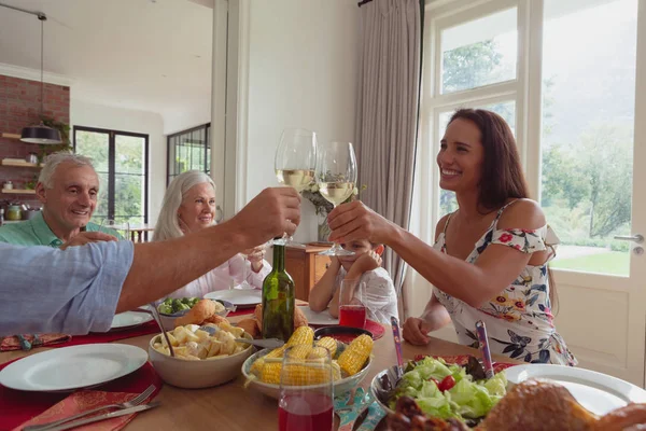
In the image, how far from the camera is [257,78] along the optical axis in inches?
125

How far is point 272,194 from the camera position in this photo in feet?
2.80

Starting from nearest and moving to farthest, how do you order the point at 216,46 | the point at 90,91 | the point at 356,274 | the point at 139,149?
the point at 356,274
the point at 216,46
the point at 90,91
the point at 139,149

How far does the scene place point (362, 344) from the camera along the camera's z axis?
2.81 ft

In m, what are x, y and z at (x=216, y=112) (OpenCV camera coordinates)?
(-0.82, -0.79, 3.16)

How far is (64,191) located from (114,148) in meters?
7.66

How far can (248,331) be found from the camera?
1087mm

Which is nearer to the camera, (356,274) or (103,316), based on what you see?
(103,316)

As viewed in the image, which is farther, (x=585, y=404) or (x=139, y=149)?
(x=139, y=149)

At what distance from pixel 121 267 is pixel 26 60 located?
7035 millimetres

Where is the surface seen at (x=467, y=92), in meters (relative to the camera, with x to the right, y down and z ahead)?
(1.21, -1.03, 3.42)

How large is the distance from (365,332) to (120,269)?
2.11 feet

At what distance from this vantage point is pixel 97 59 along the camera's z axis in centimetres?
587

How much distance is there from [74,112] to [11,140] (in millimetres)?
2194

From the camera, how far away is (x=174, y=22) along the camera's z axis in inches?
181

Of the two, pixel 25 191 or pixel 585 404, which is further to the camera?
pixel 25 191

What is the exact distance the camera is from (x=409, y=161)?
138 inches

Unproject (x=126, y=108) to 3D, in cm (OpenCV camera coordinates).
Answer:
(-430, -234, 895)

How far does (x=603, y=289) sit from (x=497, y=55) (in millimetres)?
1916

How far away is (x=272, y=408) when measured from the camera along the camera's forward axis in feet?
2.57

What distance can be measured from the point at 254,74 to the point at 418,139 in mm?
1502

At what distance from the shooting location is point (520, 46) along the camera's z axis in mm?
3080

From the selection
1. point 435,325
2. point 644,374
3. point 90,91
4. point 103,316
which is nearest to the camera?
point 103,316
